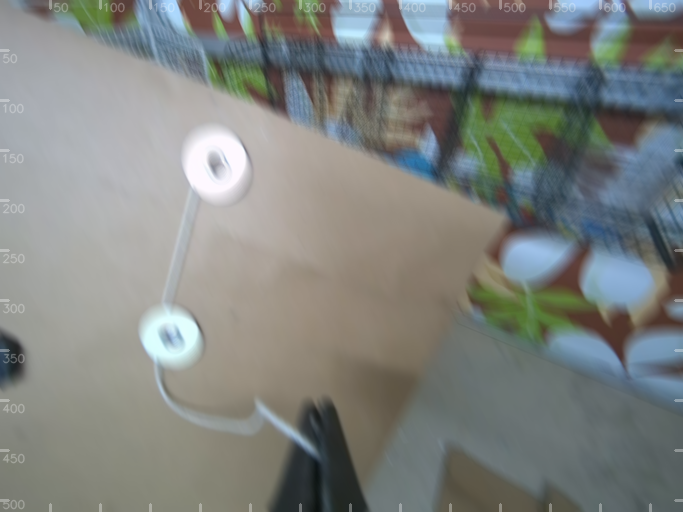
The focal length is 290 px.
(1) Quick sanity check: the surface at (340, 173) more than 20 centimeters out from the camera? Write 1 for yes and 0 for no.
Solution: 0
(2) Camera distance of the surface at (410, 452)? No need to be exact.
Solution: 41 centimeters.
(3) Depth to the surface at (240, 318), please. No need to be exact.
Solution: 12 centimeters.
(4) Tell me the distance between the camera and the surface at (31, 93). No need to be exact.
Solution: 10 centimeters.
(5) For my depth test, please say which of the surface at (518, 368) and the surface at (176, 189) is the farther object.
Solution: The surface at (518, 368).
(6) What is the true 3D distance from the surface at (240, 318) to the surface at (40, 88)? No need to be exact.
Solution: 11 centimeters.
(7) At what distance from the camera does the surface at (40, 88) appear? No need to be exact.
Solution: 10 centimeters.
